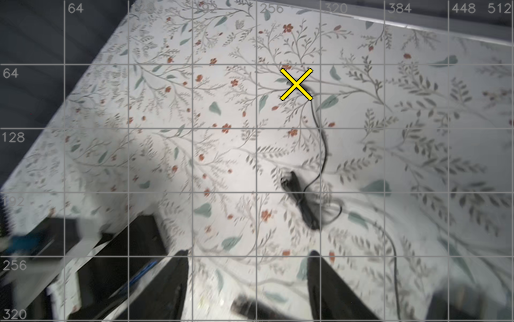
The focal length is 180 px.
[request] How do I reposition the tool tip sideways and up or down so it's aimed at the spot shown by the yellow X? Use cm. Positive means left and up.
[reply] [-7.5, 5.6]
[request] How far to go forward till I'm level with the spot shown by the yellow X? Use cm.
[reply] 22.1
